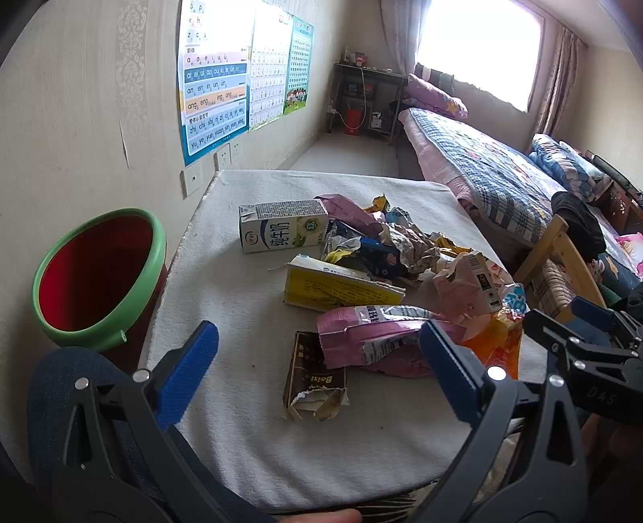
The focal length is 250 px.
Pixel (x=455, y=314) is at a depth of 10 in.
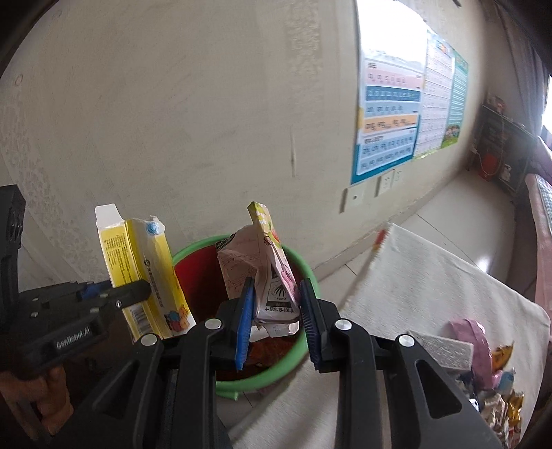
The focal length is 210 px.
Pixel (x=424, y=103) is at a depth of 21 in.
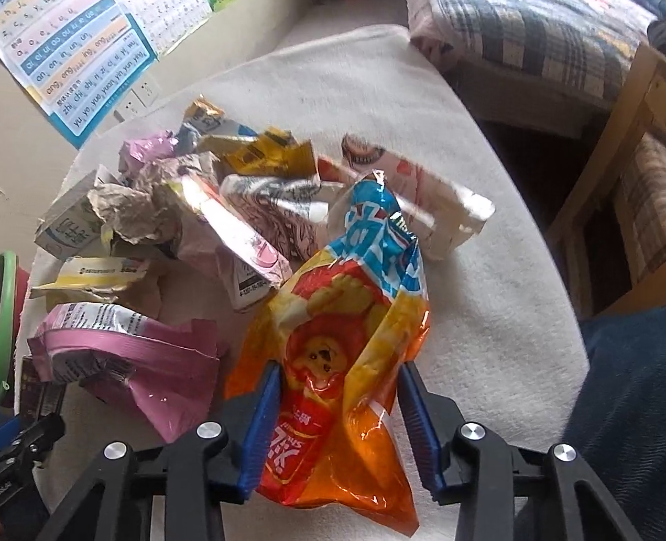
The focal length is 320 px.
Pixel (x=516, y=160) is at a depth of 18 in.
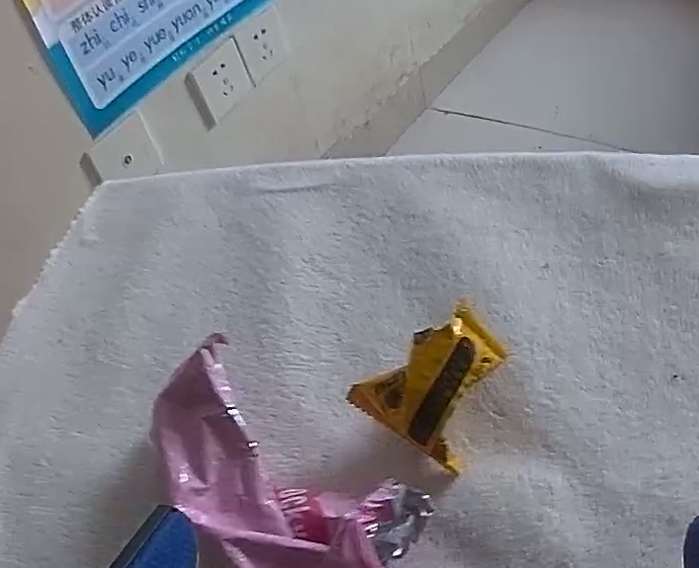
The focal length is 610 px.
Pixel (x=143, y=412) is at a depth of 12 in.
